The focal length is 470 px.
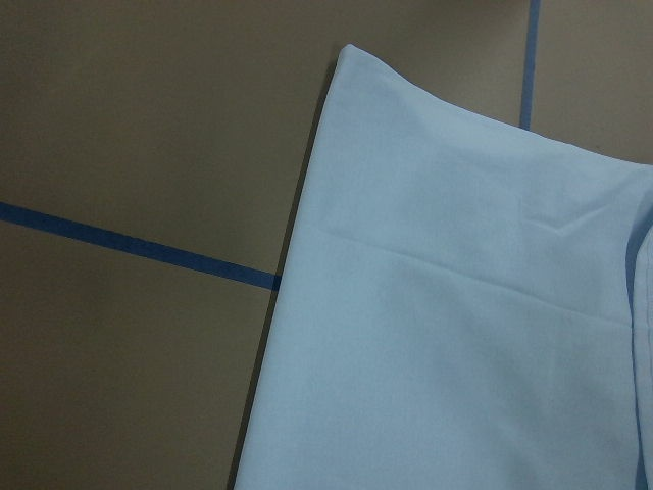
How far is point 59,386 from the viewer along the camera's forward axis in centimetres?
25.2

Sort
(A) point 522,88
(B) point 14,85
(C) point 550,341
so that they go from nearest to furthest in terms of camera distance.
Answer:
1. (B) point 14,85
2. (C) point 550,341
3. (A) point 522,88

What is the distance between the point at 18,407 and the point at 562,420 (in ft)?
1.098

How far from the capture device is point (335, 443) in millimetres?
283

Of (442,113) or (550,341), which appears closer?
(550,341)

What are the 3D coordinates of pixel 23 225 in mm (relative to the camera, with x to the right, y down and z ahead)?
(-171, -13, 267)

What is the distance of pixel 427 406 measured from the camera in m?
0.303

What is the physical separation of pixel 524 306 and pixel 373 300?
0.116 metres

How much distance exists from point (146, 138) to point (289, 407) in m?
0.188

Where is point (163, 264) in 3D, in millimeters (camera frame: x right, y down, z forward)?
(-97, 10, 282)

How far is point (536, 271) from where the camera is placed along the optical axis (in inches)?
13.83

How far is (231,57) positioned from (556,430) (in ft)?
1.115

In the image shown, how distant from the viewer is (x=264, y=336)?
288 millimetres

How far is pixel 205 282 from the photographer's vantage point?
28.6cm

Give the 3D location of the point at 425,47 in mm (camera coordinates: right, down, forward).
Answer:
(79, -160, 378)

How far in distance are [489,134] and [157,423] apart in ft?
1.014

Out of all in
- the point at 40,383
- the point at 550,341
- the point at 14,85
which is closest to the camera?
the point at 40,383

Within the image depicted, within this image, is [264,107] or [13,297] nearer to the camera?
[13,297]

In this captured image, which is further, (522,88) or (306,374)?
(522,88)

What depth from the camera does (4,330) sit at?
9.91 inches

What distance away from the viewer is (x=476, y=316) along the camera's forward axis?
328mm

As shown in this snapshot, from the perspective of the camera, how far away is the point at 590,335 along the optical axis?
351mm

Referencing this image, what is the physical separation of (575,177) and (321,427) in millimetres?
283
